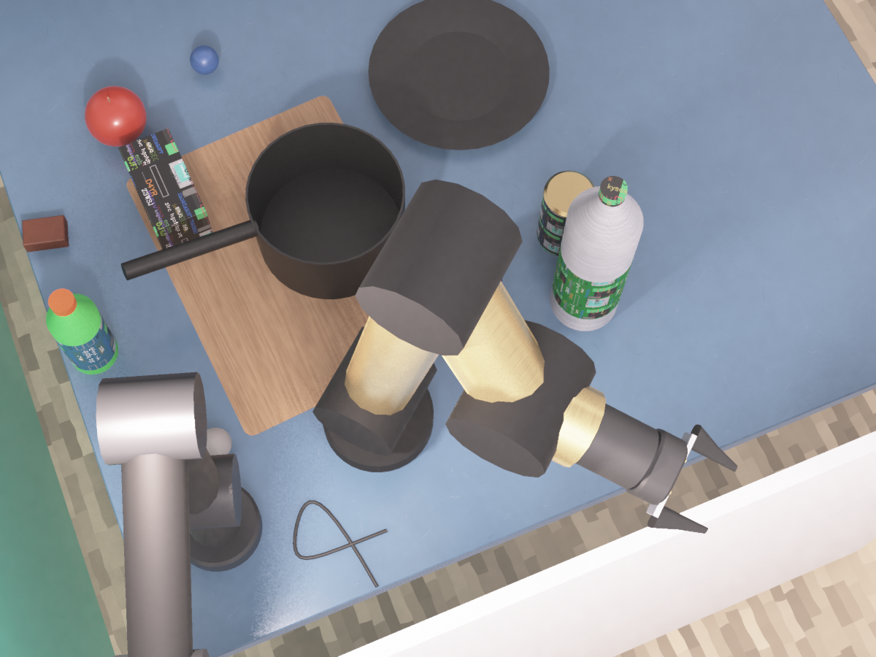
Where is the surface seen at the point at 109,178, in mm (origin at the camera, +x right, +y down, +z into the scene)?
(-444, -203, 1831)

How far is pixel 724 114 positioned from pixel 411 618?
1.162 metres

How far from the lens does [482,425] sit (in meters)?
1.243

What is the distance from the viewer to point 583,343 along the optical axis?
174.5cm

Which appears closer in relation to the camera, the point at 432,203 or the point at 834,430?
the point at 432,203

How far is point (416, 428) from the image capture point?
65.50 inches

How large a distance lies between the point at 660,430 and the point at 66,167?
3.076 feet

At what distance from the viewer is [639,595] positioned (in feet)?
6.029

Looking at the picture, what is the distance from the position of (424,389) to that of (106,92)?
1.988ft

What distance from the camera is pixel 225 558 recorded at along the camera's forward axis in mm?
1603

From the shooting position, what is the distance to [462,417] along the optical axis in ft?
4.127

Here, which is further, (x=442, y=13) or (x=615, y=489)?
(x=442, y=13)

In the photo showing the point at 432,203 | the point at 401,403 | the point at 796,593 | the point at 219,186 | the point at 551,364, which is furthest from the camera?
the point at 796,593

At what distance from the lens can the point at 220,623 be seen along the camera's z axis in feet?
5.281

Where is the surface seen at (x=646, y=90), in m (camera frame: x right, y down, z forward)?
(0.290, -0.332, 1.887)

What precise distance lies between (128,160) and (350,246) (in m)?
0.307

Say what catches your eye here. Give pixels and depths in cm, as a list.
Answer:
- bottle [596,255]: 154.0 cm

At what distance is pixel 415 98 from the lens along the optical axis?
1876mm
